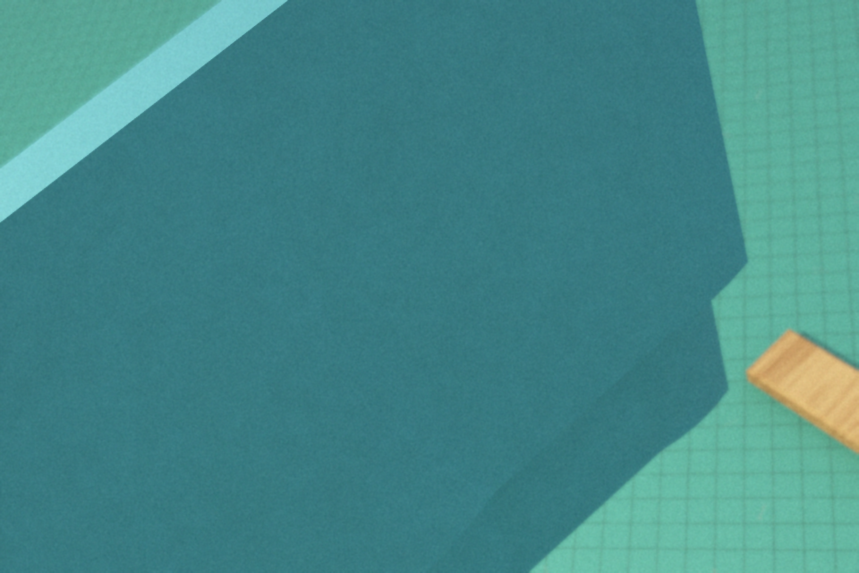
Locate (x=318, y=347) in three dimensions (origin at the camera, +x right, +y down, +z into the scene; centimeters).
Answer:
(-2.2, 1.2, 24.5)

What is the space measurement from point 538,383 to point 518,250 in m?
0.043

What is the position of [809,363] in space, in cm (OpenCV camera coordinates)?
(17.2, 3.5, 56.0)

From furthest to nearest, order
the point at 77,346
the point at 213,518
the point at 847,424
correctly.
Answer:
the point at 847,424
the point at 213,518
the point at 77,346

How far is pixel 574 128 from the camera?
10.37 inches

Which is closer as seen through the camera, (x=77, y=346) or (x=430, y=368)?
(x=77, y=346)

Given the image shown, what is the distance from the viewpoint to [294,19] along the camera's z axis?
0.678ft

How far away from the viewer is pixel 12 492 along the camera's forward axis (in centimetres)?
21.6

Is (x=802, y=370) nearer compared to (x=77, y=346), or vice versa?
(x=77, y=346)

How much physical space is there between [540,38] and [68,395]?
0.369ft

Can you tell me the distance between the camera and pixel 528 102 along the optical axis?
9.88 inches

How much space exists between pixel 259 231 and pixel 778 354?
15.60 inches

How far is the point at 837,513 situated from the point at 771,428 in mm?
50

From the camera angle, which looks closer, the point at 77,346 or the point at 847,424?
the point at 77,346

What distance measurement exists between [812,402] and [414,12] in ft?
1.252

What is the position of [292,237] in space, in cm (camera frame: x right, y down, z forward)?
(-2.5, -0.9, 22.8)

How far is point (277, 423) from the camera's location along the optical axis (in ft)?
0.814

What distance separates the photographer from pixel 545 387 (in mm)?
302

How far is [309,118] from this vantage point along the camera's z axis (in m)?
0.218

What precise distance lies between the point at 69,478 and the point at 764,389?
40.8 centimetres

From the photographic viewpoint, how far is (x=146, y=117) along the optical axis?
19.8 centimetres

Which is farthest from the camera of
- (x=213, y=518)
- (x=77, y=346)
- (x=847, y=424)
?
(x=847, y=424)

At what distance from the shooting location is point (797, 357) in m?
0.564
